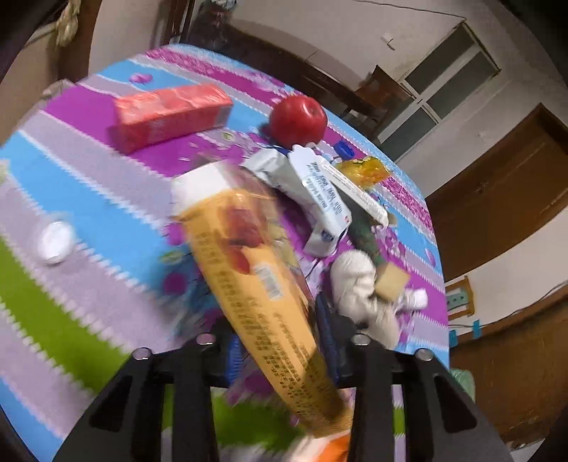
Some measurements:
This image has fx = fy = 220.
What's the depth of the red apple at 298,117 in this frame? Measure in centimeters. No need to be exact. Somewhere near 24 cm.
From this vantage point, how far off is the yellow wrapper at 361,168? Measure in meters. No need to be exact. Somewhere near 0.30 m.
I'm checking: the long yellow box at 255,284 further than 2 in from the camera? Yes
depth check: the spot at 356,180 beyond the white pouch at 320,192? Yes
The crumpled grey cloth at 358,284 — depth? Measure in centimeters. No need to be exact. The depth is 19 cm.
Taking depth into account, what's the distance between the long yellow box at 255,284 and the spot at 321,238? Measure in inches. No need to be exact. They're about 6 in apart.
